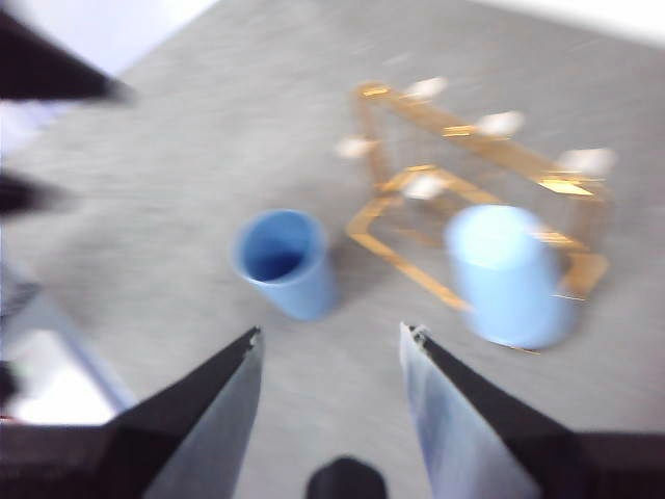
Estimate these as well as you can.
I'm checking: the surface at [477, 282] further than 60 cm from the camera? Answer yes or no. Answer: No.
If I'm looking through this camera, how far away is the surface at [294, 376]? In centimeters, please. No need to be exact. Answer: 47 cm.
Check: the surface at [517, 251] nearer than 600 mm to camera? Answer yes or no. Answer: Yes.
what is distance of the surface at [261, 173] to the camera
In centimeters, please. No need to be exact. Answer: 63 cm.
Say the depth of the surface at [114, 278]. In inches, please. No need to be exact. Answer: 23 in.
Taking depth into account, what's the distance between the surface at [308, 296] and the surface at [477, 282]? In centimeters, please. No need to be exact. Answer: 17 cm.
